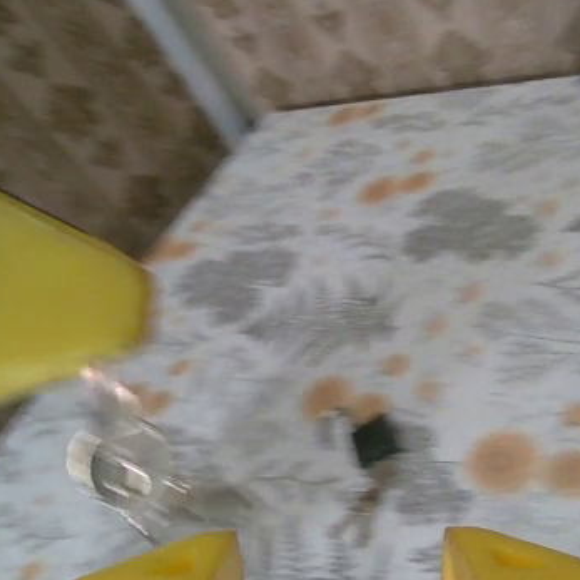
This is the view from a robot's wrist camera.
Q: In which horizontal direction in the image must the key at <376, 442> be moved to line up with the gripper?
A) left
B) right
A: A
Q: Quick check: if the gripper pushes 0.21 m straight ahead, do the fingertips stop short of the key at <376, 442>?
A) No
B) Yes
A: B
